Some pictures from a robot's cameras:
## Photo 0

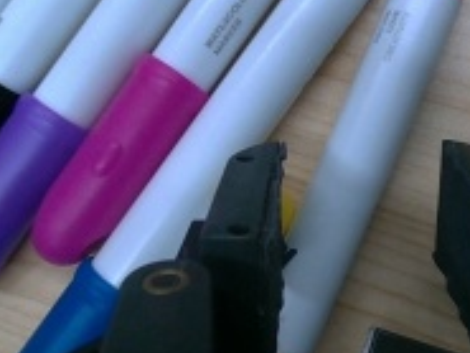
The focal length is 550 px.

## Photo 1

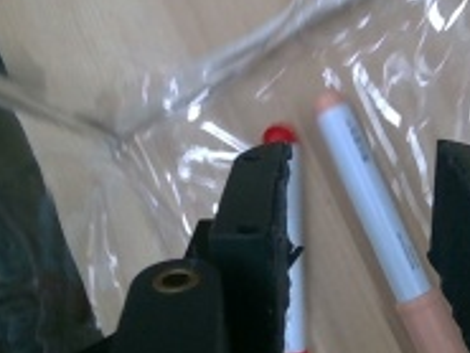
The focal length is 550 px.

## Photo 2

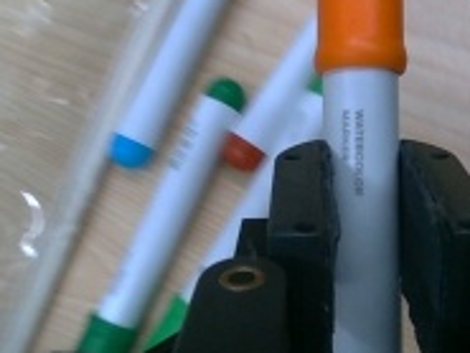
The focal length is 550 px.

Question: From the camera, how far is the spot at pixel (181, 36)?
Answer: 19.7 cm

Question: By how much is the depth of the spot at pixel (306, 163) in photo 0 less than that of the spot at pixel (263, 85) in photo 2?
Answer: 7.9 cm

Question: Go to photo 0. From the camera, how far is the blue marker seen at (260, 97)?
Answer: 11.7 cm

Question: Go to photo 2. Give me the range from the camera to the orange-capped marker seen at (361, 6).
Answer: 9.9 cm

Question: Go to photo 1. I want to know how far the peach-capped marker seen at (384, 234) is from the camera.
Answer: 21.0 cm

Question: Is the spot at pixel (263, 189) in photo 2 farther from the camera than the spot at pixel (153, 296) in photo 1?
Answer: yes

